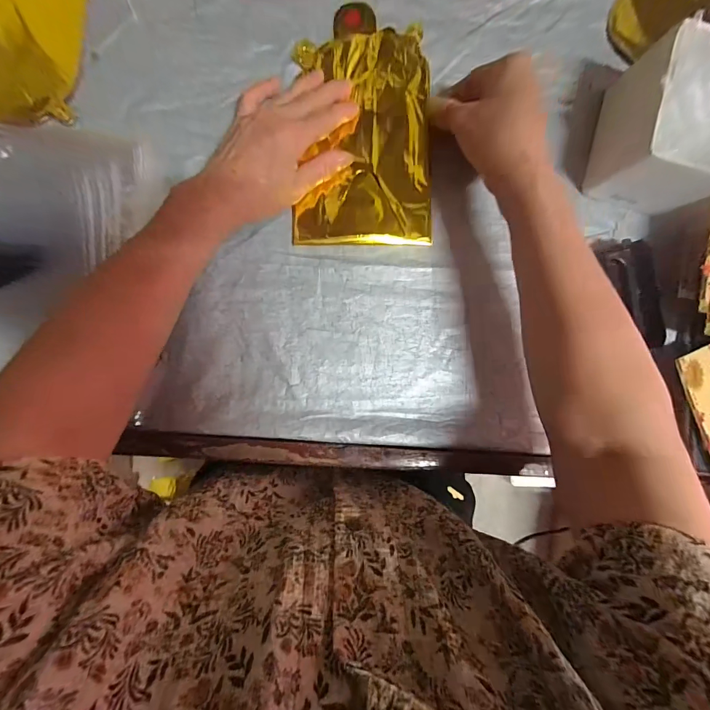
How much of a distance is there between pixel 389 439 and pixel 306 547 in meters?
0.127

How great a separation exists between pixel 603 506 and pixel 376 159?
352 millimetres

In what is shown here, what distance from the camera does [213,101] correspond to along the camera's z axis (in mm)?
325

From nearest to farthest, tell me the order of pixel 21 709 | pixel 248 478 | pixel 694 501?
1. pixel 21 709
2. pixel 694 501
3. pixel 248 478

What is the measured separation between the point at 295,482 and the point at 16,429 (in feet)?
0.685

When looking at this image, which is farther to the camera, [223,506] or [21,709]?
[223,506]

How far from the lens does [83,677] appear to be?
14.9 centimetres

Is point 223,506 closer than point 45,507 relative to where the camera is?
No

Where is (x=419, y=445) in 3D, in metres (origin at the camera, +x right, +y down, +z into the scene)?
(0.064, 0.089, 0.340)

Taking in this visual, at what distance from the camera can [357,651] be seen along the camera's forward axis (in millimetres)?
195

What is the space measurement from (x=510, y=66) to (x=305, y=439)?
13.78 inches

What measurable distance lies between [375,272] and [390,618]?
279mm

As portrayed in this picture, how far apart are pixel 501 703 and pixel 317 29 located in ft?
1.756

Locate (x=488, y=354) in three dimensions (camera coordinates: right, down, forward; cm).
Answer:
(13.6, -0.1, 35.2)

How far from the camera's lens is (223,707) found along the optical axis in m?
0.159

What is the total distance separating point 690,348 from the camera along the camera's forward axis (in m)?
0.359

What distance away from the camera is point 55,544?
0.183 m

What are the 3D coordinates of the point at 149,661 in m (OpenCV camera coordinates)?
(-0.104, 0.154, 0.174)

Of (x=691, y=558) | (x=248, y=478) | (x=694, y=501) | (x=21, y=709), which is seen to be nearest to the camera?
(x=21, y=709)

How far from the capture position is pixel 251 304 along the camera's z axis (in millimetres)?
334

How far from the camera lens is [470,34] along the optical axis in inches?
14.12

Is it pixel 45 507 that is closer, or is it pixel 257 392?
pixel 45 507

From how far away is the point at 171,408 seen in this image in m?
0.317
